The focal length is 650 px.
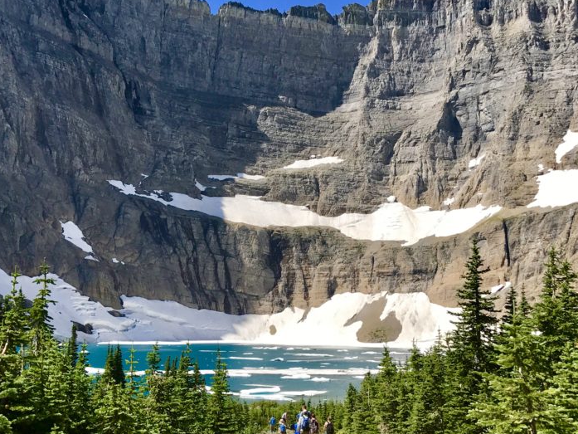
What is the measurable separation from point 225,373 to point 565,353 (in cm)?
1239

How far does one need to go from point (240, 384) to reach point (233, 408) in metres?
55.4

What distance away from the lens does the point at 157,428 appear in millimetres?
15818

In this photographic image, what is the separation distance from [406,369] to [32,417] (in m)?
23.7

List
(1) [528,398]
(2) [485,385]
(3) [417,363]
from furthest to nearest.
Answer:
(3) [417,363], (2) [485,385], (1) [528,398]

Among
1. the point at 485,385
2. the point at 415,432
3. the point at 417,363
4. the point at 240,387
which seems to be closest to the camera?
the point at 485,385

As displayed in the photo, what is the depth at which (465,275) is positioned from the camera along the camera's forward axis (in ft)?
64.9

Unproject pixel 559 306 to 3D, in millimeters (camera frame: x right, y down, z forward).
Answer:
(7990, 2645, 19413)

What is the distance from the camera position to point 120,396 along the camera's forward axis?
14691 millimetres

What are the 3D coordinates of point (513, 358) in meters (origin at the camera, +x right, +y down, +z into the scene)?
(4.43, 2.80, 12.95)

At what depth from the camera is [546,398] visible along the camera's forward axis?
12022 mm

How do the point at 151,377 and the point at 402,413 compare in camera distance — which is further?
the point at 402,413

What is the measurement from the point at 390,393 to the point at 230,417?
8724mm

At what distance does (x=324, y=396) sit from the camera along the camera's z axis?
225 ft

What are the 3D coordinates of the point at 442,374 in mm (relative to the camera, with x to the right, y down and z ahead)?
(5578, 5730, 23828)

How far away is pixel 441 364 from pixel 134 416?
14.5m

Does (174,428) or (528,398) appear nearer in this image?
(528,398)

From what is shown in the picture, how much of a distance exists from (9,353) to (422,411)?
14064mm

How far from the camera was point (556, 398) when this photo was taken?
11.7m

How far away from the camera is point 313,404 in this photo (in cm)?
5976

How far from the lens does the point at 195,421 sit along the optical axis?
20917 millimetres

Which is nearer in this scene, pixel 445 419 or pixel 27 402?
pixel 27 402

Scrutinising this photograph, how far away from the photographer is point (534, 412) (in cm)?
1218
